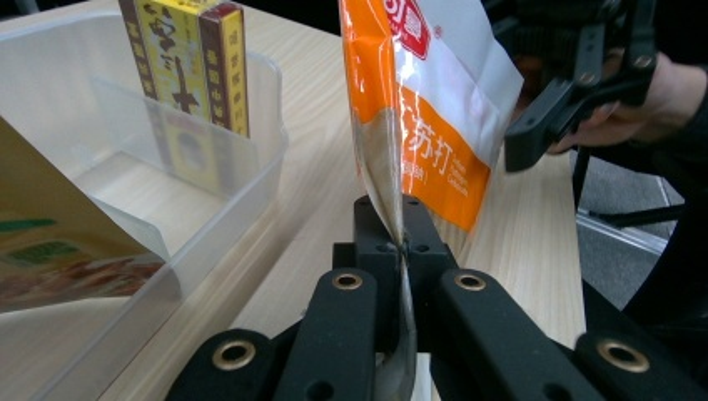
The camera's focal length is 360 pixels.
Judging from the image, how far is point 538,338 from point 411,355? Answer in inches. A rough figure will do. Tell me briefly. Approximately 1in.
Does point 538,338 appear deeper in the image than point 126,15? no
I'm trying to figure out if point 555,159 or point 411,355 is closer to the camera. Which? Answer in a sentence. Pretty sure it's point 411,355.
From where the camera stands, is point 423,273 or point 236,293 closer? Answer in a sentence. The nearer one is point 423,273.
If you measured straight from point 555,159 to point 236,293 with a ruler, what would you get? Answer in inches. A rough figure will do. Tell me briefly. approx 13in
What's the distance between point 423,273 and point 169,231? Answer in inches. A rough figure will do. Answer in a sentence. I get 8in.
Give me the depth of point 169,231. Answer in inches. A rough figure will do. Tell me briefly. Somewhere near 9in.
